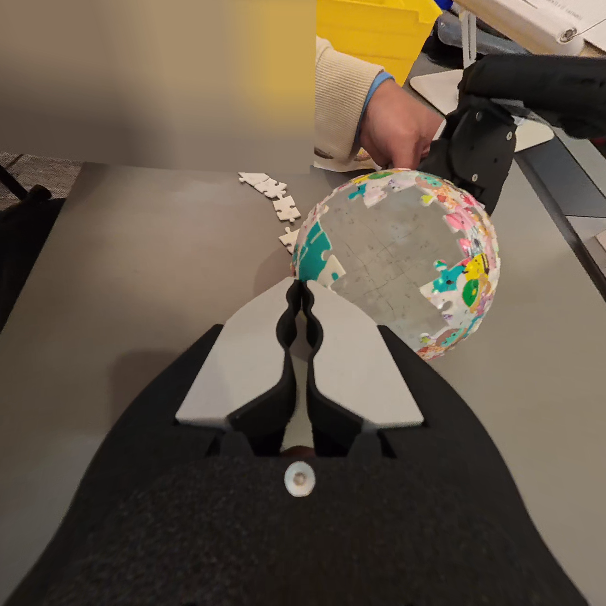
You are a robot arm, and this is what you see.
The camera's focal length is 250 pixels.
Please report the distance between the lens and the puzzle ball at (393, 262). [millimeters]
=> Roughly 123 mm from the viewpoint.
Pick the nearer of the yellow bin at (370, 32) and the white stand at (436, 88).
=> The yellow bin.
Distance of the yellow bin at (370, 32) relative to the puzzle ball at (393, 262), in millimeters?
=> Around 412 mm.
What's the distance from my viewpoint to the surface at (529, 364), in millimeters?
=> Looks like 239 mm.
